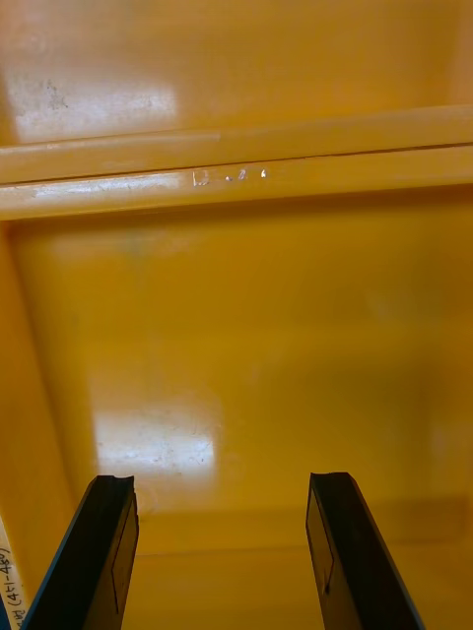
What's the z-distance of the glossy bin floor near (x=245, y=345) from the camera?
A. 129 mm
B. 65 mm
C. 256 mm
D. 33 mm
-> C
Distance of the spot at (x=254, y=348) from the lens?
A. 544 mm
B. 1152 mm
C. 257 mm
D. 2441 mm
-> C
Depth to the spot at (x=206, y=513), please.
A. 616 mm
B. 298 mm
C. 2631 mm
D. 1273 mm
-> B
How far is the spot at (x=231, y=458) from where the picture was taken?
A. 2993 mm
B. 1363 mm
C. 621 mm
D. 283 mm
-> D
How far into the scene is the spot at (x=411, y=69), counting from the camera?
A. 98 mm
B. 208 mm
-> B
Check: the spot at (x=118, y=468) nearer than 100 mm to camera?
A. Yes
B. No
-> B
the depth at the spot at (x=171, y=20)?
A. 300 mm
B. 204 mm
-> B
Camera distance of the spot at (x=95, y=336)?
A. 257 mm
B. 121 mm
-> A
